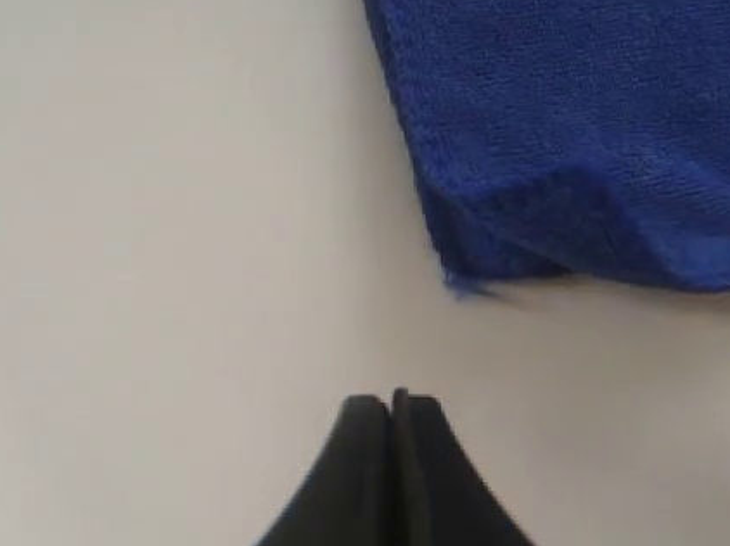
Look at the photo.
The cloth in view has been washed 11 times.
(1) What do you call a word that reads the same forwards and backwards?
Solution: A palindrome
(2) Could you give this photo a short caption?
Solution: Gripper near a folded blue cloth
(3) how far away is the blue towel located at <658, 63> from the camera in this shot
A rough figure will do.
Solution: Estimated at 19 centimetres.
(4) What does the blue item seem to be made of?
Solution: It looks like a soft, textured terry fabric.
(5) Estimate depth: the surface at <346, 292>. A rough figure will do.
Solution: About 19 centimetres from the camera.
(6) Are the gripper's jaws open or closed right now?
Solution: Closed, or very nearly
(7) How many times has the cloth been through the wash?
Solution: 11 times
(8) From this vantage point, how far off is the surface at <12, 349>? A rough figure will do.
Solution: The surface at <12, 349> sits about 18 centimetres away.
